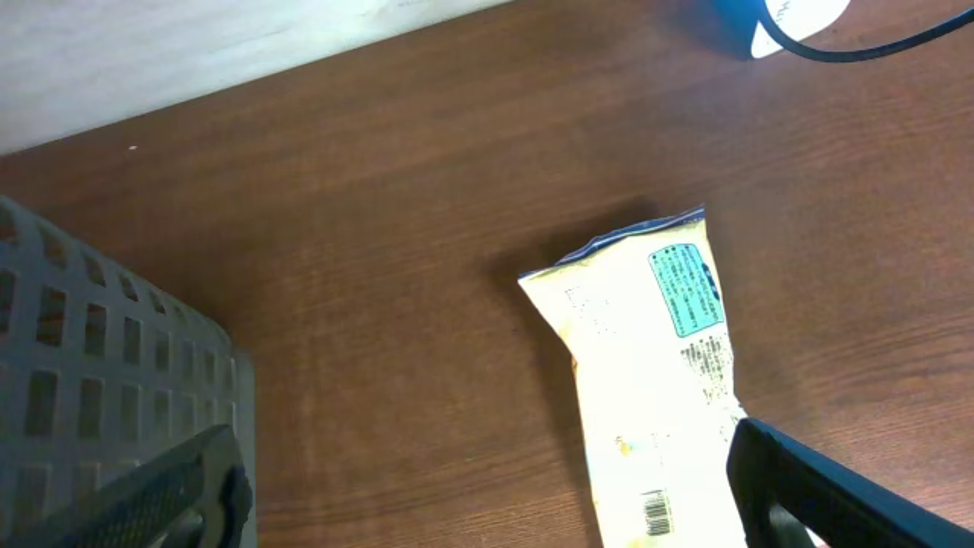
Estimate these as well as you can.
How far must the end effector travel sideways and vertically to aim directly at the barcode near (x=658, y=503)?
10.6 cm to the right, 18.9 cm down
